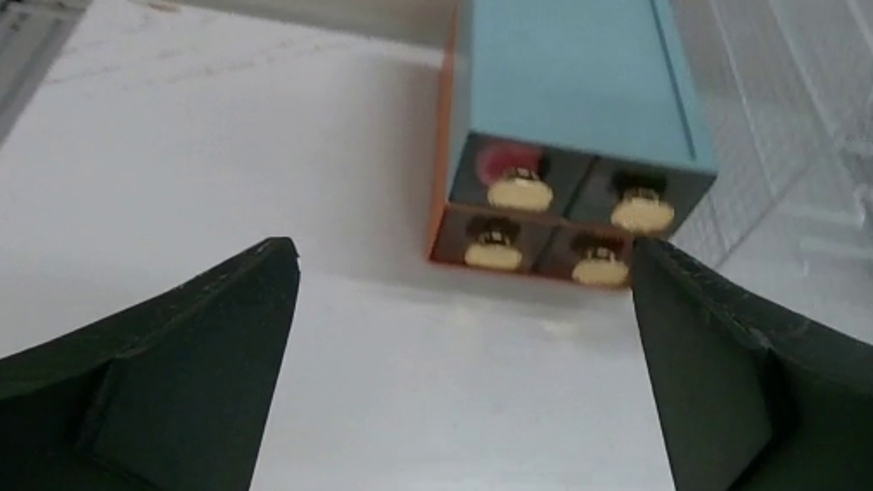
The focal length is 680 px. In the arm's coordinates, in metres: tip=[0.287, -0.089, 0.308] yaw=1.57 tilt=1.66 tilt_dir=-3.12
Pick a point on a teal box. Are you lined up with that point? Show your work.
Teal box: pixel (578, 125)
Where the gripper would land if it went straight down: below the picture
Error right in the picture ~ 0.100 m
Error up in the picture ~ 0.224 m
Picture right, in the arm's axes = (cos(yaw), sin(yaw)) = (cos(1.57), sin(1.57)) = (0.001, 1.000)
Picture up, in the arm's axes = (-sin(yaw), cos(yaw)) = (-1.000, 0.001)
Move = error right * picture right + error up * picture up = 0.100 * (0.001, 1.000) + 0.224 * (-1.000, 0.001) = (-0.224, 0.100) m
Goal = tip + move = (0.287, -0.089) + (-0.224, 0.100) = (0.063, 0.011) m
Distance to move = sqrt((-0.224)**2 + 0.100**2) = 0.245 m
Lined up (within 0.02 m)? 0.245 >= 0.02, so no
